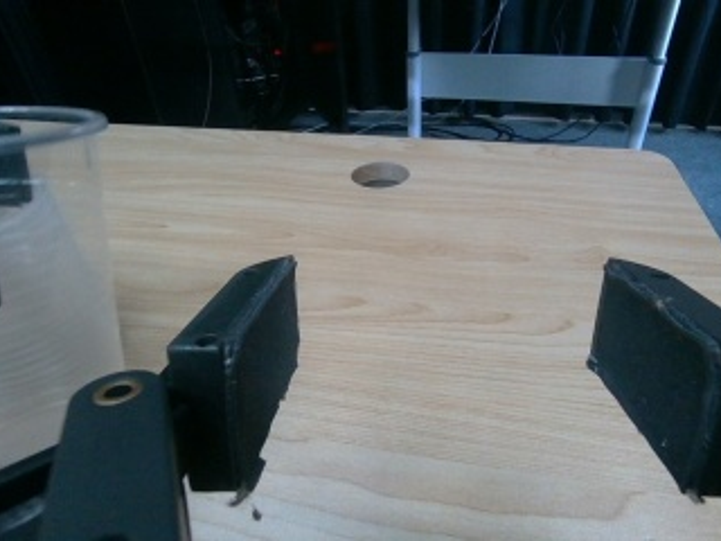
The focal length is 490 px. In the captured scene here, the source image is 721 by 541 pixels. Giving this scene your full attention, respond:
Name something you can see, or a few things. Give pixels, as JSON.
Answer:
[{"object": "held cup", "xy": [23, 260]}]

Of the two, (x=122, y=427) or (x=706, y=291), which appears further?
(x=706, y=291)

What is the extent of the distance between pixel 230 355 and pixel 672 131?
2.332 m

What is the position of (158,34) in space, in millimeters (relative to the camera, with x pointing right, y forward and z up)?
(-571, 1434, 671)

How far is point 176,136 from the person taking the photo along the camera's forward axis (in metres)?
0.527

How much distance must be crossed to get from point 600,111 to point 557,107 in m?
0.174

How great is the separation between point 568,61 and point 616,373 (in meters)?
1.681

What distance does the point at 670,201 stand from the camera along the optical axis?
355mm

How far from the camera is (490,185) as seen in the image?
1.291 ft

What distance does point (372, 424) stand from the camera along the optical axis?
0.723ft

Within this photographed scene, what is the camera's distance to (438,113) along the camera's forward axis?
2.141 meters

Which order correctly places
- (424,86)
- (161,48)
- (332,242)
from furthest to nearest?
1. (424,86)
2. (161,48)
3. (332,242)

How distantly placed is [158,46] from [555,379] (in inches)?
61.22

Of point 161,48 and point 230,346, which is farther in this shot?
point 161,48

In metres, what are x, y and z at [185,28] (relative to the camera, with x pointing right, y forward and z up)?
(-0.492, 1.424, 0.689)

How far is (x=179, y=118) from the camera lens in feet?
5.105

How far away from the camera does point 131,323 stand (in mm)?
289

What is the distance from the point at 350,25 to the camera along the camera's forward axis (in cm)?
205.4
